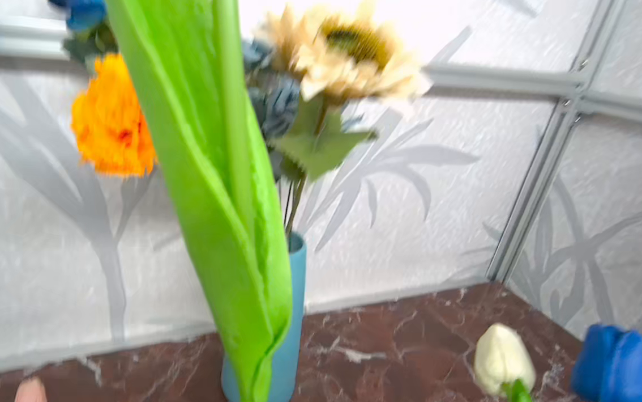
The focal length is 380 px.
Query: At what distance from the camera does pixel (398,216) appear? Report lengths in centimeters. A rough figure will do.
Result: 75
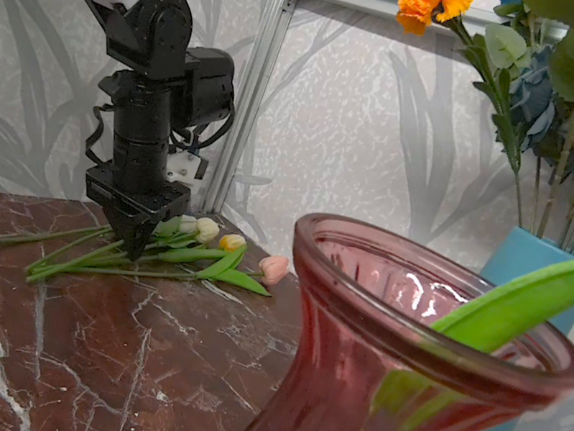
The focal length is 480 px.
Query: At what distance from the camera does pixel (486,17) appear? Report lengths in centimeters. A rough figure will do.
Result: 62
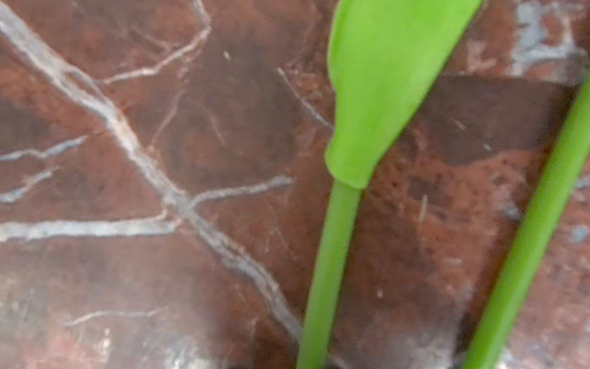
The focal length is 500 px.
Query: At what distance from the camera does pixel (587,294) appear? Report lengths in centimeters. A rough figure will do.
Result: 9
